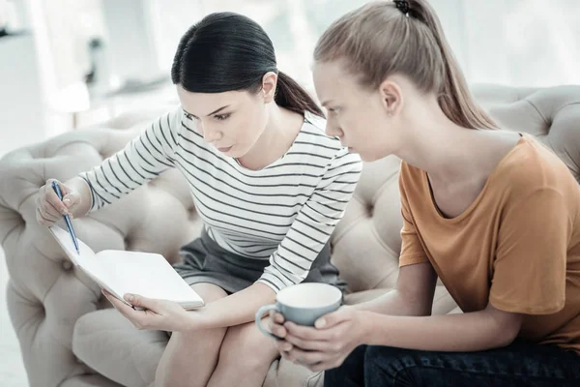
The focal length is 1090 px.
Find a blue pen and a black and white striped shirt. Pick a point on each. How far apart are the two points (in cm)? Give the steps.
Blue pen: pixel (67, 217), depth ~ 175.0 cm
Black and white striped shirt: pixel (245, 194), depth ~ 178.7 cm
Gap across the image ~ 28.6 cm
Depth gap = 178.7 - 175.0 = 3.7 cm
Straight-line distance = sqrt(gap across the image**2 + depth gap**2) = sqrt(28.6**2 + 3.7**2) = 28.8 cm
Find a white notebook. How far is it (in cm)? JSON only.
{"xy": [130, 272], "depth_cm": 169.6}
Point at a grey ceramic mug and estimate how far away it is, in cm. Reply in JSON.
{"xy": [303, 304], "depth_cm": 139.2}
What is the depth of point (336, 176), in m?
1.750
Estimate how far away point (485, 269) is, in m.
1.502
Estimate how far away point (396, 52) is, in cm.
145.0
